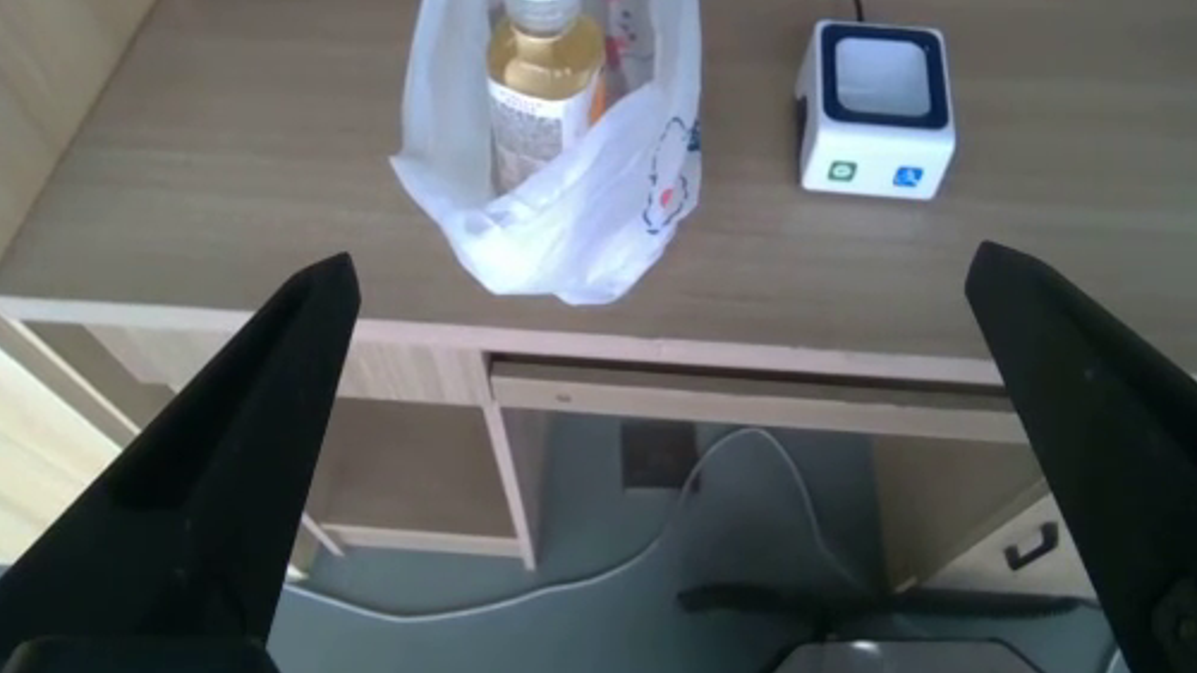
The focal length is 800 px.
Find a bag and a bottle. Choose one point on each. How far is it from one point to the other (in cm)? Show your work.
Bag: pixel (563, 238), depth ≈ 42.0 cm
Bottle: pixel (547, 53), depth ≈ 42.5 cm
Offset in the image plane ≈ 10.0 cm
Depth offset = 42.5 - 42.0 = 0.5 cm
Distance = √(offset in the image plane² + depth offset²) = √(10.0² + 0.5²) = 10.0 cm
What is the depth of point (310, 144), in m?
0.59
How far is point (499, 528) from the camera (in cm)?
104.6
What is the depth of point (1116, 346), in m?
0.10
